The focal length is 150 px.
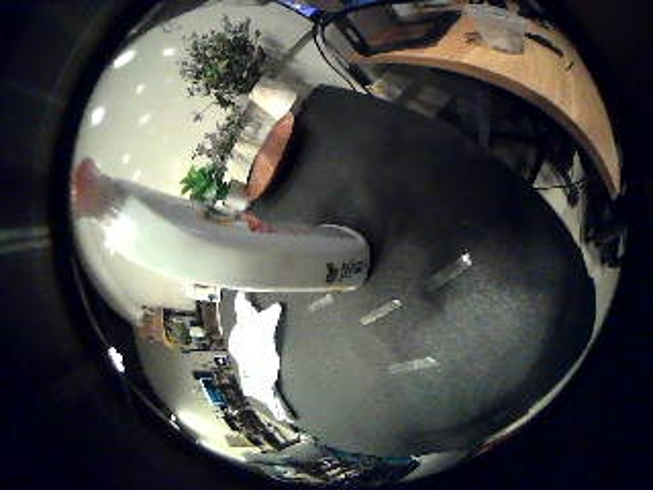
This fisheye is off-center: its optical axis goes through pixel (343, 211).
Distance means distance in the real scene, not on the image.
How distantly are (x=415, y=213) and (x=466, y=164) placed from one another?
6.8 cm

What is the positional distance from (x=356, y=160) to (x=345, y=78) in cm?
33.5

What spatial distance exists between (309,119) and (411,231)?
0.375 m

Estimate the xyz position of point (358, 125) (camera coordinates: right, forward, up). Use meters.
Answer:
(0.018, 0.226, 0.131)

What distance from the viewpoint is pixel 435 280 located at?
4.29 inches

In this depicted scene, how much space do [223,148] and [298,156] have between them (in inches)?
12.46

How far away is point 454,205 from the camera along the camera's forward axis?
0.381 ft

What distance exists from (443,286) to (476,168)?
10.7 centimetres

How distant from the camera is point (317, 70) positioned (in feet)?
1.396

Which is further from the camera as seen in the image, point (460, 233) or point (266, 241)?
point (460, 233)

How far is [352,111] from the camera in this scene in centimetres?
24.9

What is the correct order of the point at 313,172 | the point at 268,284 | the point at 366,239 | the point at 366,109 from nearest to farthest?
the point at 268,284 < the point at 366,239 < the point at 366,109 < the point at 313,172

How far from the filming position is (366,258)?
13.8cm

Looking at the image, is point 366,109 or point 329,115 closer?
point 366,109

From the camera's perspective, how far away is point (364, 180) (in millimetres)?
188

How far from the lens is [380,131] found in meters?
0.193

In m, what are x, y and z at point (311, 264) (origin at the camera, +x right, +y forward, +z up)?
(-0.021, 0.087, -0.034)

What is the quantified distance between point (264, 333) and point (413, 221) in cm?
31.1

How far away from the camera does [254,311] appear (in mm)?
254

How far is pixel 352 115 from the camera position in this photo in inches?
9.64

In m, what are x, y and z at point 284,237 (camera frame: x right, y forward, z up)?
(-0.036, 0.084, -0.017)

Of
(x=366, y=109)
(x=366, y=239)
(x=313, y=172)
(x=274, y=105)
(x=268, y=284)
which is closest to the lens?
(x=268, y=284)

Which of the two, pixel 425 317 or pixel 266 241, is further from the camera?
pixel 425 317
